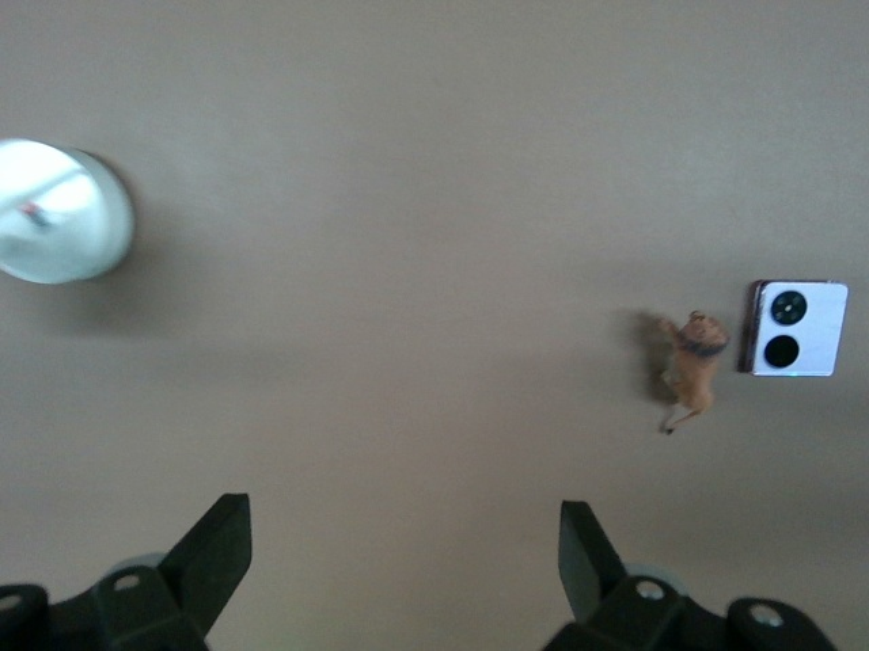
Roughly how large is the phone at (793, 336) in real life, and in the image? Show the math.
Real span ≈ 8.7 cm
Endpoints: (789, 375), (799, 281)
Span in pixels = √((799 − 789)² + (375 − 281)²) = 95 px
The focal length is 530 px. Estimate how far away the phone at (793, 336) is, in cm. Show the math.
Depth = focal length × real span / span in pixels = 530 × 8.7 / 95 = 48.5 cm
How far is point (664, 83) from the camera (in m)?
0.435
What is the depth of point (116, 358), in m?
0.500
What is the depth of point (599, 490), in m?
0.518
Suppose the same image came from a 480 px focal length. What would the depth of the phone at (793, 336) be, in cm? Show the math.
Depth = focal length × real span / span in pixels = 480 × 8.7 / 95 = 44.0 cm
